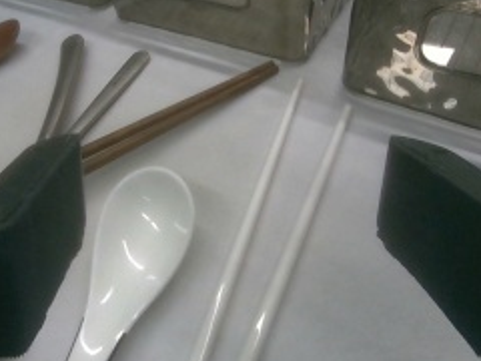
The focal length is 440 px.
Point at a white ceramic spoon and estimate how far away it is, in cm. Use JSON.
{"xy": [133, 237], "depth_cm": 18.3}
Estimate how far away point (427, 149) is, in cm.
8.9
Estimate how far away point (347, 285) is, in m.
0.170
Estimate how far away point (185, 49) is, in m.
0.290
